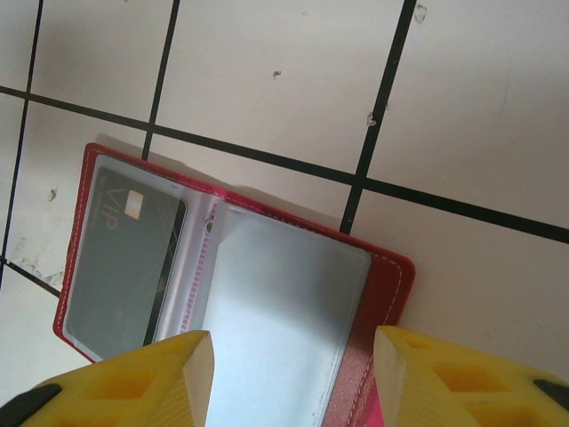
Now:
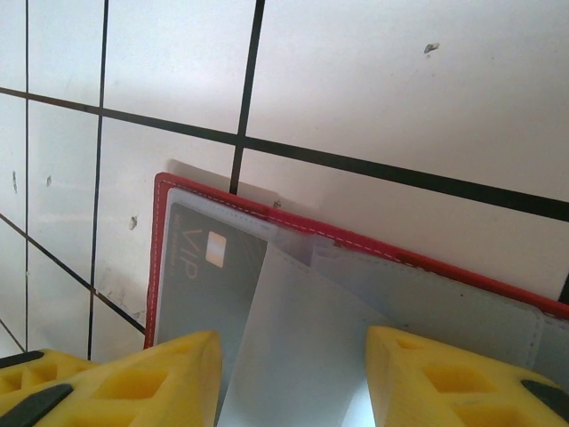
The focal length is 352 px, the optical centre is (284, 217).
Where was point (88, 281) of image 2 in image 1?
[0, 252]
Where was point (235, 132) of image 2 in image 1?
[146, 120]
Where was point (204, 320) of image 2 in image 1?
[113, 270]
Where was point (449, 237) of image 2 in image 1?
[285, 196]
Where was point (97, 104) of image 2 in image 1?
[23, 89]
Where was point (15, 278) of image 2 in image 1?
out of view
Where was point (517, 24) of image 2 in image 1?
[323, 65]
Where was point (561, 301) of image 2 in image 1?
[342, 233]
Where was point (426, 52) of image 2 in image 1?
[275, 75]
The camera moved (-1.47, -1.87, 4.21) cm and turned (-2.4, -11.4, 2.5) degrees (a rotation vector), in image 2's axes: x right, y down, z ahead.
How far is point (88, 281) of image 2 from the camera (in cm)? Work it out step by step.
Same point in image 1: (0, 252)
Lens distortion: small
Without the rotation = (0, 252) rotated by (2.4, 11.4, -2.5) degrees = (103, 243)
Shift in y = 243 - 281 = -38 px
Pixels from centre = 243 - 217 = 26 px
Depth = (focal length · move down - pixels from centre · move ahead) / shift = (352 · (-1.87) - 26 · 4.21) / (-38) = (-658.24 - 109.46) / (-38) = -767.7 / (-38) = 20.2 cm
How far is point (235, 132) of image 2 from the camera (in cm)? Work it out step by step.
Same point in image 1: (146, 120)
Lens distortion: small
Without the rotation = (146, 120) rotated by (2.4, 11.4, -2.5) degrees = (217, 114)
Shift in x = 217 - 235 = -18 px
Pixels from centre = 217 - 284 = -67 px
Depth = (focal length · move right - pixels from centre · move ahead) / shift = (352 · (-1.47) - (-67) · 4.21) / (-18) = (-517.44 - (-282.07)) / (-18) = -235.37 / (-18) = 13.1 cm
